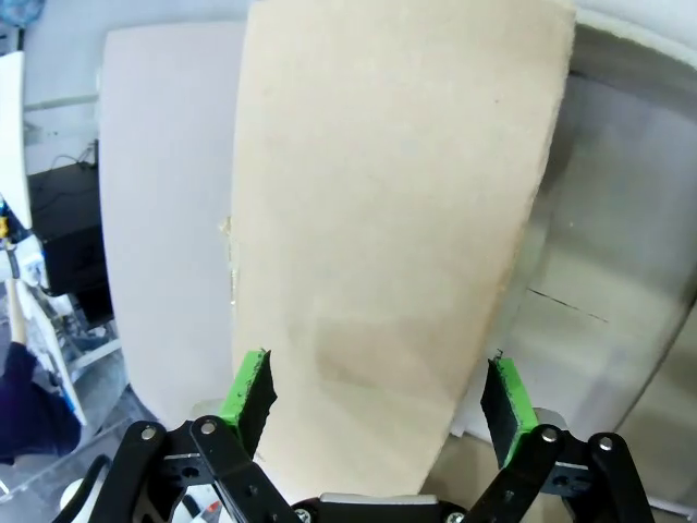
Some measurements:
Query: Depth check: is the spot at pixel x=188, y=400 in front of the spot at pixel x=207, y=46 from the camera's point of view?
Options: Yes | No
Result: No
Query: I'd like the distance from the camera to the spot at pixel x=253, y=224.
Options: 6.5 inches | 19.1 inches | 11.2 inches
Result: 6.5 inches
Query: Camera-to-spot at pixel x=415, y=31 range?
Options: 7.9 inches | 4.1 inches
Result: 4.1 inches
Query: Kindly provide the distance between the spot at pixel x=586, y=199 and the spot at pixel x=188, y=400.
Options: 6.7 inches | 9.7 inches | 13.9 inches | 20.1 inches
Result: 20.1 inches
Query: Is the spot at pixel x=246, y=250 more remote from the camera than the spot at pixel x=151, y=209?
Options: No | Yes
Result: No
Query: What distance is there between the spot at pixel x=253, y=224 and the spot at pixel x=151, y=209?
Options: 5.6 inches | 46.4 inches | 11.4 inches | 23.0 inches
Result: 11.4 inches
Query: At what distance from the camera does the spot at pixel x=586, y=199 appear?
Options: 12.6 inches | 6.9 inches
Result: 6.9 inches
